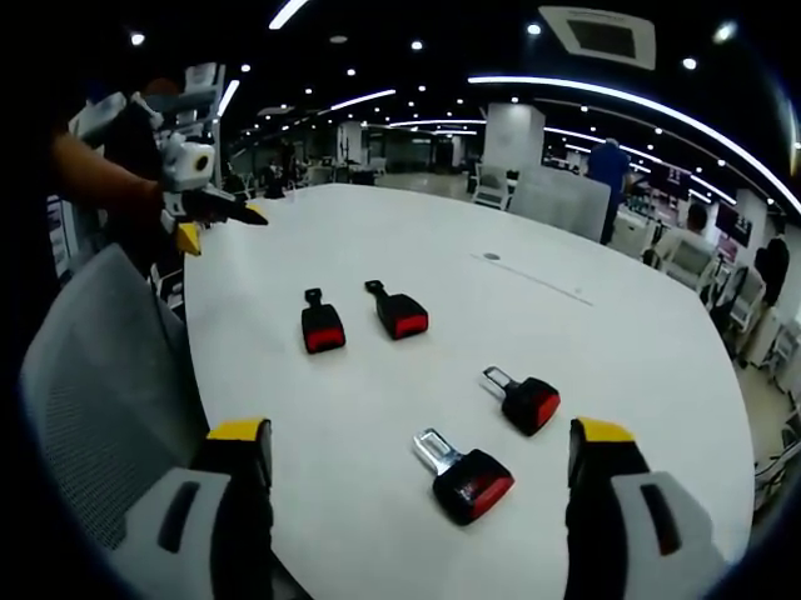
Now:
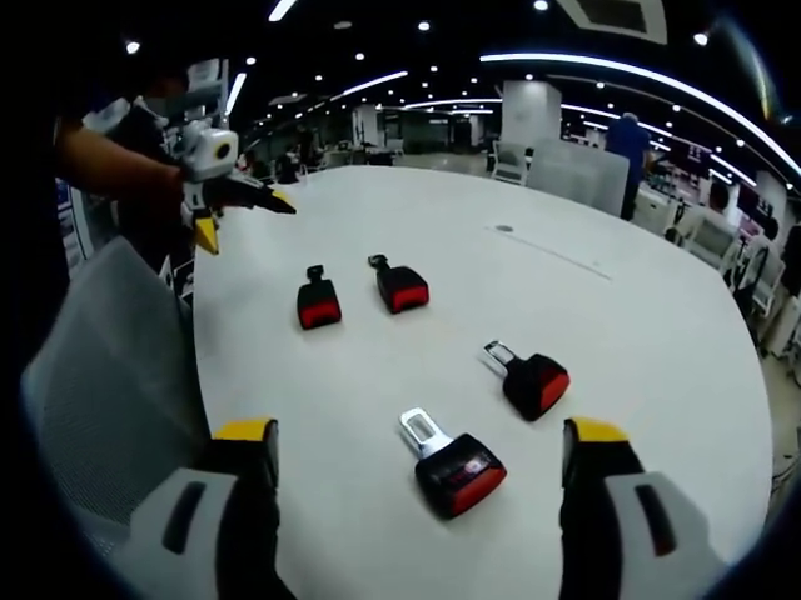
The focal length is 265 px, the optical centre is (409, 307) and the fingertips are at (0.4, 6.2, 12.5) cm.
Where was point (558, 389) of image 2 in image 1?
[551, 408]
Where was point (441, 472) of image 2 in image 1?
[460, 484]
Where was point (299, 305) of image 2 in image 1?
[304, 329]
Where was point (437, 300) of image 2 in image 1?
[434, 327]
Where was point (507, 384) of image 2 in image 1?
[506, 405]
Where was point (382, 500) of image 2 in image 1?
[403, 513]
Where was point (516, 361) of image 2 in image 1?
[512, 384]
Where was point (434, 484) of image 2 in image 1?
[454, 494]
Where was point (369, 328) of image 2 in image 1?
[372, 353]
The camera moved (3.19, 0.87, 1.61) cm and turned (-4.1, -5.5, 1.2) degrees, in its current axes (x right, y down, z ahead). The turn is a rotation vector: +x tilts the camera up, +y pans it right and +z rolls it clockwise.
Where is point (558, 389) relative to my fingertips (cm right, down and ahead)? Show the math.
Match in image 1: (551, 408)
Lens distortion: too large to triangulate
Depth by eye: about 18.4 cm
Right of the camera: about 12.1 cm
Down from the camera: about 6.7 cm
Offset = (right, down, depth) - fingertips = (12.1, 6.7, 18.4) - (0.4, 6.2, 12.5) = (11.7, 0.5, 5.9) cm
Would the fingertips close on that exact spot? no
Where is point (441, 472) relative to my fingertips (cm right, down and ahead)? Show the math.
Match in image 1: (460, 484)
Lens distortion: too large to triangulate
Depth by eye: about 13.8 cm
Right of the camera: about 1.9 cm
Down from the camera: about 10.1 cm
Offset = (right, down, depth) - fingertips = (1.9, 10.1, 13.8) - (0.4, 6.2, 12.5) = (1.5, 3.9, 1.3) cm
Would the fingertips close on that exact spot? no
